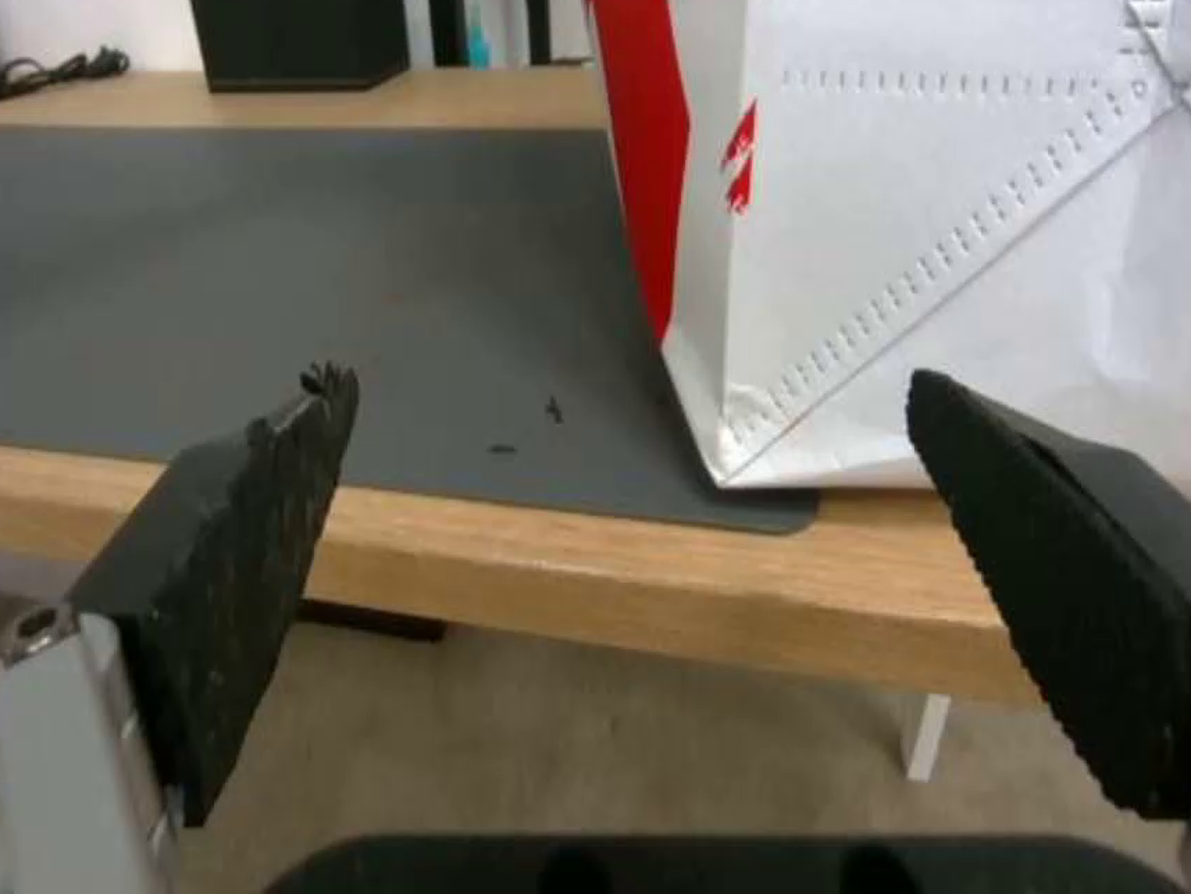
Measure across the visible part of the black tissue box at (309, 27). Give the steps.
Real span: about 22.9 cm
Edges: (197, 35), (405, 21)
Span in pixels = sqrt((405 - 197)^2 + (35 - 21)^2) = 208 px
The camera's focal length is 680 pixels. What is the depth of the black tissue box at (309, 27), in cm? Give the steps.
Distance = focal length * real span / span in pixels = 680 * 22.9 / 208 = 74.9 cm
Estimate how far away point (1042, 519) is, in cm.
9.2
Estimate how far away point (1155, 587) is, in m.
0.07
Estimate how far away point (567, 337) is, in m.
0.31
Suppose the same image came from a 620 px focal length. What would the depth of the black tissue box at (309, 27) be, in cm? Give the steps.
Distance = focal length * real span / span in pixels = 620 * 22.9 / 208 = 68.3 cm
